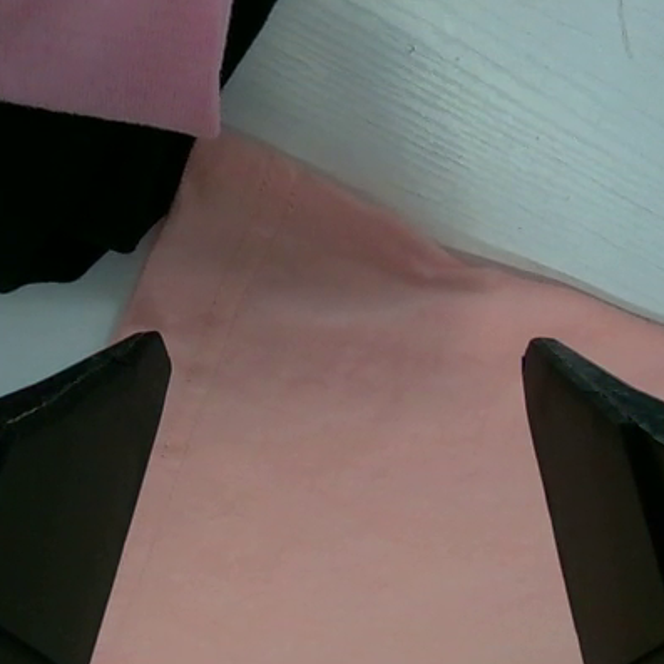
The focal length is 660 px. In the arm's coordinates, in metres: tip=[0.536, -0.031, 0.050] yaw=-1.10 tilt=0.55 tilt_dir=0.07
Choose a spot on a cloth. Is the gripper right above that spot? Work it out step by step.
Cloth: pixel (343, 507)
Spot straight below the gripper: (322, 303)
Gap right in the picture ≈ 0.005 m
Gap up in the picture ≈ -0.071 m
Picture right, in the arm's axes = (cos(yaw), sin(yaw)) = (cos(-1.10), sin(-1.10)) = (0.454, -0.891)
Picture up, in the arm's axes = (-sin(yaw), cos(yaw)) = (0.891, 0.454)
Move = gap right × picture right + gap up × picture up = 0.005 × (0.454, -0.891) + (-0.071) × (0.891, 0.454) = (-0.061, -0.037) m
New position = tip + move = (0.536, -0.031) + (-0.061, -0.037) = (0.475, -0.068) m
Length of the move = √((-0.061)² + (-0.037)²) = 0.071 m
Lined up (within 0.02 m)? 0.071 ≥ 0.02, so no
